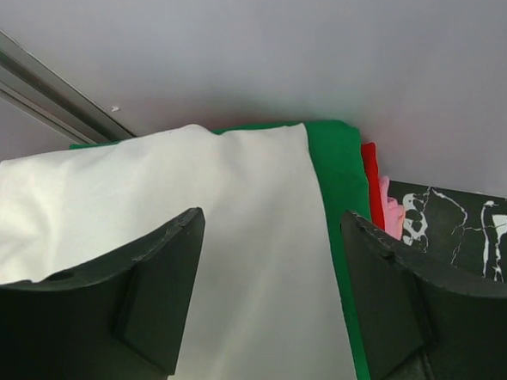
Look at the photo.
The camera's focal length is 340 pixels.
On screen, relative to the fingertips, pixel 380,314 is lower.
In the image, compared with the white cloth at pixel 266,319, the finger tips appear higher.
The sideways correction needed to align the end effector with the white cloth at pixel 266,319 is 3 millimeters to the left.
